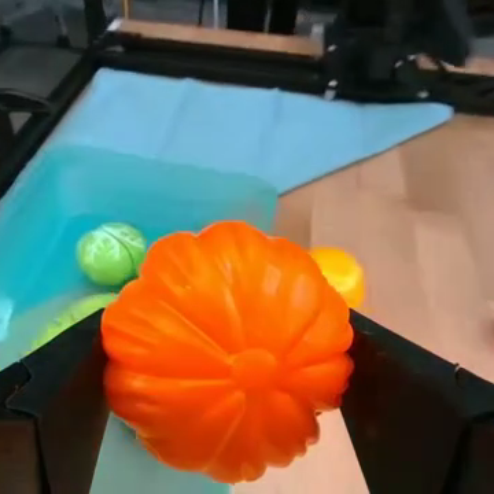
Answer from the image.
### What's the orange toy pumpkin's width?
4.4 cm

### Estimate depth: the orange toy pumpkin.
8.1 cm

